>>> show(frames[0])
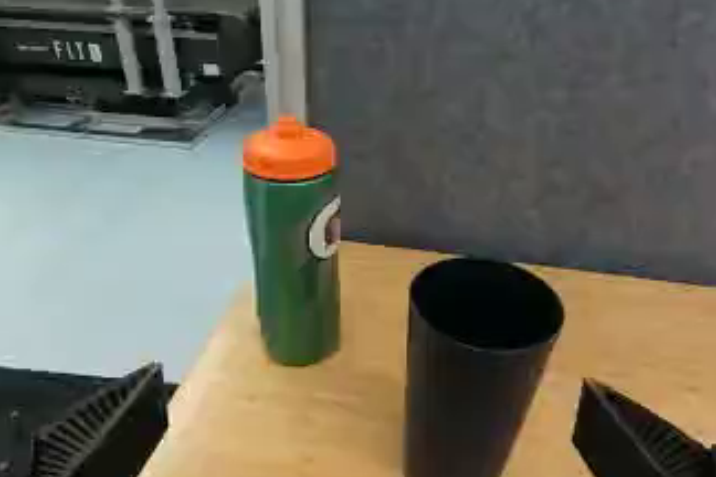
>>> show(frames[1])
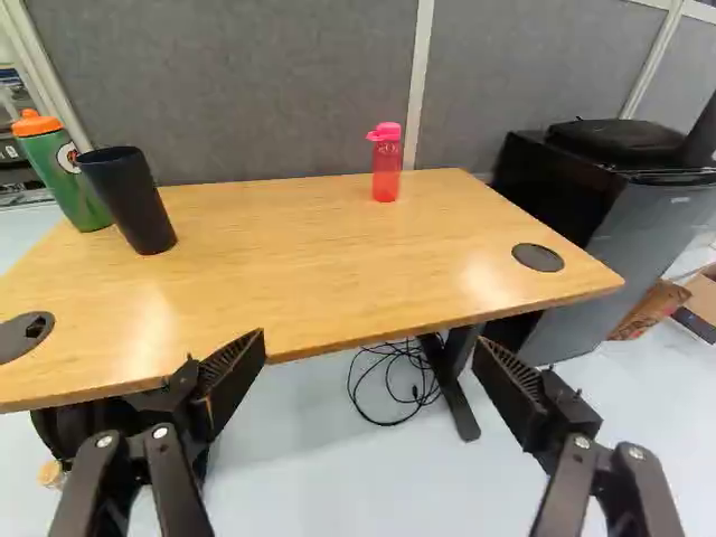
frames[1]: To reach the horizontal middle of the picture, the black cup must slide right.
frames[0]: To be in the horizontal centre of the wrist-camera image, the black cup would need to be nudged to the left.
